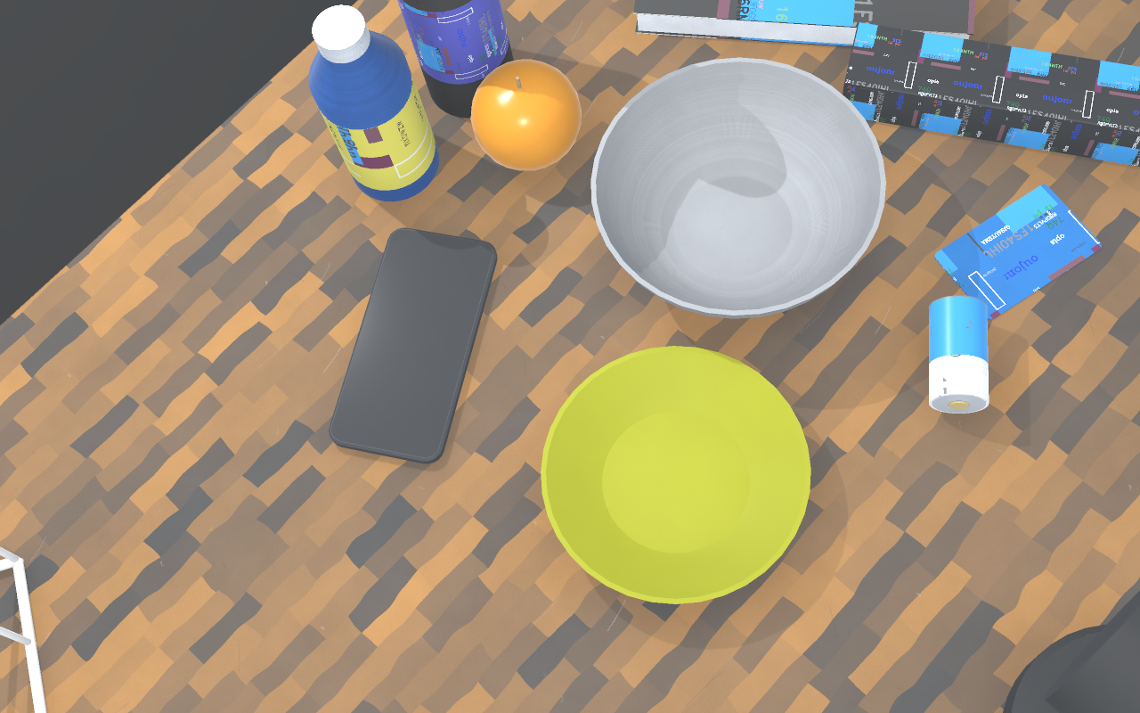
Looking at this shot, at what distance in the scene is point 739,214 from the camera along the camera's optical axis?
86.2 cm

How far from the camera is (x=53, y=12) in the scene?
3.609 ft

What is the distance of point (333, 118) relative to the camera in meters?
0.81

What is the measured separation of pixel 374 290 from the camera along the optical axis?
0.86 meters

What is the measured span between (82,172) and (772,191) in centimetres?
68.2

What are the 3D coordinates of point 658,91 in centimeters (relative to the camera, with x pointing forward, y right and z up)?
(84.2, 5.4, 16.2)

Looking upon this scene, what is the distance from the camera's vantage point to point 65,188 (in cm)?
123.8

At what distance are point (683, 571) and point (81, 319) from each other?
1.371 ft

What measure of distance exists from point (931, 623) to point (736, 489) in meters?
0.13

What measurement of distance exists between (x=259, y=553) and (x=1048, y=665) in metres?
0.44

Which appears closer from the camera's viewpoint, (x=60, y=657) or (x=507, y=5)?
(x=60, y=657)

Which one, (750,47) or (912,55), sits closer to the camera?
(912,55)

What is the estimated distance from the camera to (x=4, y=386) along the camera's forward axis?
871mm

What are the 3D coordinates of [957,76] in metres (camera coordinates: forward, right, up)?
(0.844, 0.237, 0.171)

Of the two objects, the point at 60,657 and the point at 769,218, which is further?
the point at 769,218

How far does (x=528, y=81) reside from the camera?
84.3 cm

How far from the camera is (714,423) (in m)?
0.81
